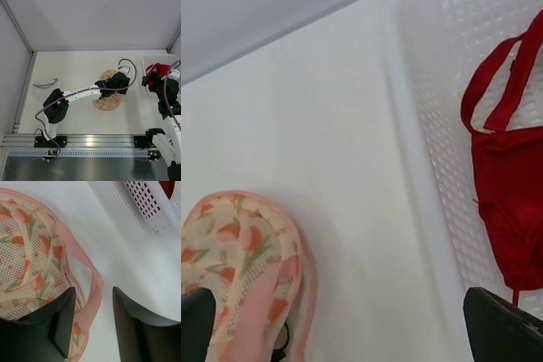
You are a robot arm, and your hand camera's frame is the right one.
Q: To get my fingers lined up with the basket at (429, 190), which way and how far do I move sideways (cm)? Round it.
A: Approximately 6 cm to the right.
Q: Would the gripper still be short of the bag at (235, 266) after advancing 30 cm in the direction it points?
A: no
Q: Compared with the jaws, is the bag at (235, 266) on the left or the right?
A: That's left.
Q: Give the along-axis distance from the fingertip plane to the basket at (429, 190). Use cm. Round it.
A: About 12 cm, forward only.
